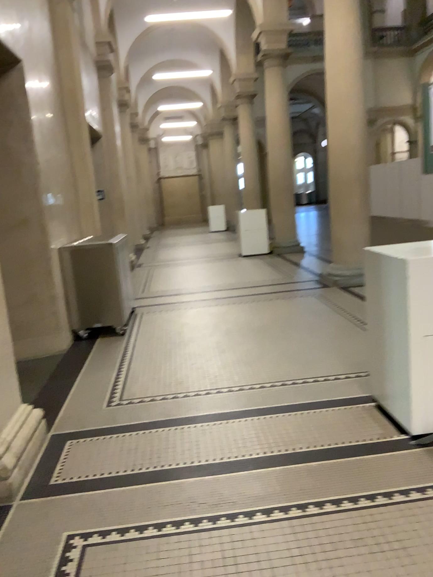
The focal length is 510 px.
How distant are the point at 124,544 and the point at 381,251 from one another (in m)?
2.00

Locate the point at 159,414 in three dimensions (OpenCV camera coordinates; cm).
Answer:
(-37, 83, 334)

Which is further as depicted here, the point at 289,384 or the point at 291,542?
the point at 289,384

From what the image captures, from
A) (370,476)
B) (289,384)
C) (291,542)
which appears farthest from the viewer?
(289,384)

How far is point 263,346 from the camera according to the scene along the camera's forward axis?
4.53 m

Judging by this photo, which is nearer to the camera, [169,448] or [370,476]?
[370,476]

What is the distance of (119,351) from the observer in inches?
187

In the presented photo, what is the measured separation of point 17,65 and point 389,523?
465 centimetres

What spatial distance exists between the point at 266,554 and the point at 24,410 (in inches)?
66.0

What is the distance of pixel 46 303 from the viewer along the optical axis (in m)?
4.97

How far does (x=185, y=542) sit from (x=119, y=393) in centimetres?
179

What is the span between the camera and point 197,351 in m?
4.56

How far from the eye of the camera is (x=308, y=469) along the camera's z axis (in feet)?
8.15

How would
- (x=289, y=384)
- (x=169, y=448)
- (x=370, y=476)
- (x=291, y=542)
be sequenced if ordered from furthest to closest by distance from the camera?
(x=289, y=384)
(x=169, y=448)
(x=370, y=476)
(x=291, y=542)

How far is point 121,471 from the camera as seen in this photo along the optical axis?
105 inches

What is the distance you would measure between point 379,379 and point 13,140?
3.71 meters

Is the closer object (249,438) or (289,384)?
(249,438)

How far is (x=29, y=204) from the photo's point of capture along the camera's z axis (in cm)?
474

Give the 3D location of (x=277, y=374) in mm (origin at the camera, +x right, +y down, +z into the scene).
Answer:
(467, 656, 3854)

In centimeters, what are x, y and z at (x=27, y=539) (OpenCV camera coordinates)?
(-82, 109, 220)

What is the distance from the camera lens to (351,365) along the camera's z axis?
3.91 meters

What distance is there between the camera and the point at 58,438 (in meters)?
3.10

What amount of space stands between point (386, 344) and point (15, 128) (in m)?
3.69
